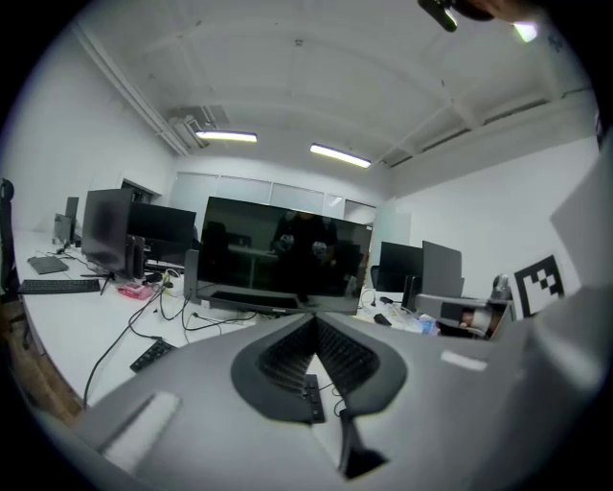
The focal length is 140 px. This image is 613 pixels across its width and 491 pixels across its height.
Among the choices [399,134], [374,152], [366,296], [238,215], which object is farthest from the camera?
[374,152]

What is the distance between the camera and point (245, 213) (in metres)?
0.445

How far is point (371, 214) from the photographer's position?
3.437 m

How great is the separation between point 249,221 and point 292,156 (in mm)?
3112

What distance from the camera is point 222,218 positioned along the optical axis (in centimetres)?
43.1

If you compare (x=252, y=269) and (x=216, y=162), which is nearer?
(x=252, y=269)

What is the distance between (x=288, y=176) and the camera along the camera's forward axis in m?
2.932

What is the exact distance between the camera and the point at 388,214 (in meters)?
2.961

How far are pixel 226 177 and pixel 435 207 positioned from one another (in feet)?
13.610

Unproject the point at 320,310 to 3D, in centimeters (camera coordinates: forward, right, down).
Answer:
(49.7, 3.9, 24.2)

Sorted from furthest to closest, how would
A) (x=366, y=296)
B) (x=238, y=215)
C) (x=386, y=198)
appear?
(x=386, y=198) → (x=366, y=296) → (x=238, y=215)

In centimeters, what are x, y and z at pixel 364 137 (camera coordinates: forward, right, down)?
(258.2, 117.8, -228.6)

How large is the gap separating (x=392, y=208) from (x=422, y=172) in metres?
1.051

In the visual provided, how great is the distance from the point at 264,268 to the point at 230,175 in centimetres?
311.6

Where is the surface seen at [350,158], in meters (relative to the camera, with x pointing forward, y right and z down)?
(2.410, 0.754, -1.588)

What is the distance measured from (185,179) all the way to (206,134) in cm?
120.4

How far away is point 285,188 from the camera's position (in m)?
2.927

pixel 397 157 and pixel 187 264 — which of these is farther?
pixel 397 157

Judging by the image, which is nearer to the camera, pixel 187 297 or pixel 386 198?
pixel 187 297

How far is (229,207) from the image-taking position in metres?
0.435

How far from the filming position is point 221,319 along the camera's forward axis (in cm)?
47.9

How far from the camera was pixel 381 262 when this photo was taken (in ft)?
3.099

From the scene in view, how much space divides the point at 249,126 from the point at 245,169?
1.138m
